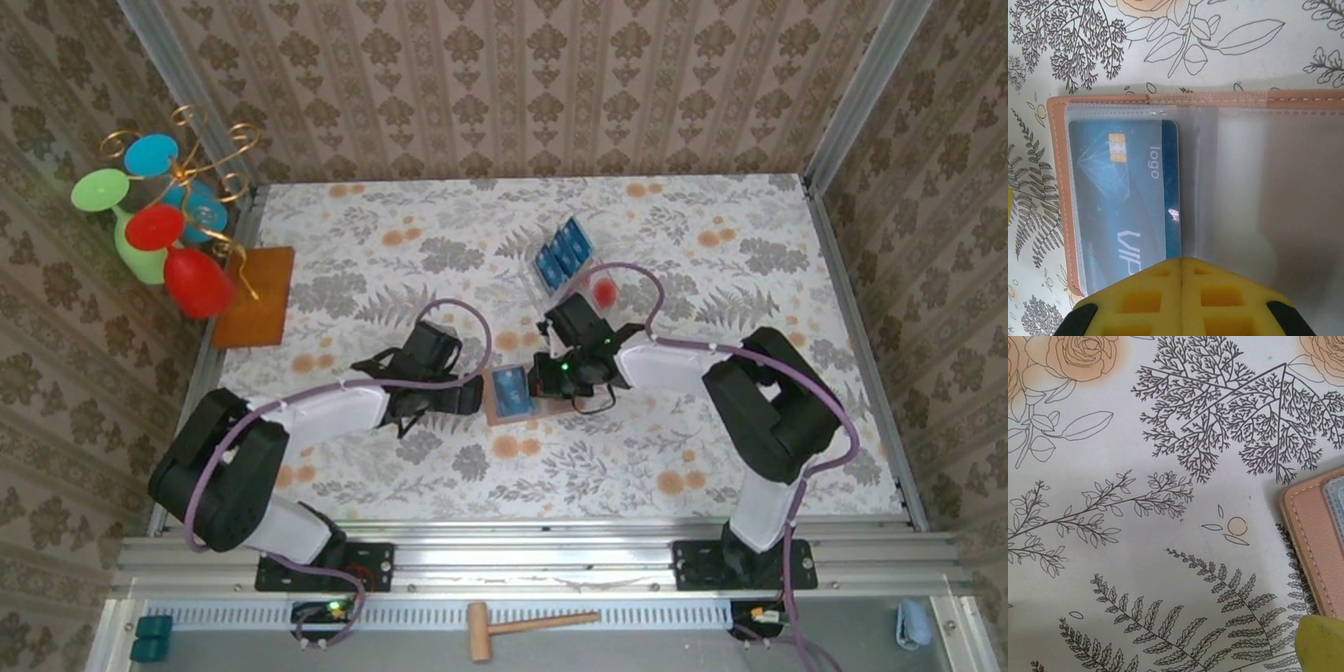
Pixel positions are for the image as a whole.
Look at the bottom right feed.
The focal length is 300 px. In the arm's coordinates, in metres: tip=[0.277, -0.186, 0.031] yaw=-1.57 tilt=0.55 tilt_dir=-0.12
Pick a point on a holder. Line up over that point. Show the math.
Holder: pixel (1323, 545)
Spot straight below the gripper: (1141, 621)
Error right in the picture: about 0.067 m
Error up in the picture: about 0.027 m
Picture right, in the arm's axes = (cos(yaw), sin(yaw)) = (cos(-1.57), sin(-1.57)) = (0.001, -1.000)
Picture up, in the arm's axes = (-sin(yaw), cos(yaw)) = (1.000, 0.001)
Move = error right * picture right + error up * picture up = 0.067 * (0.001, -1.000) + 0.027 * (1.000, 0.001) = (0.027, -0.067) m
New position = tip + move = (0.277, -0.186) + (0.027, -0.067) = (0.304, -0.253) m
Distance to move = sqrt(0.027^2 + (-0.067)^2) = 0.072 m
Lined up to begin with (within 0.02 m)? 0.072 >= 0.02, so no
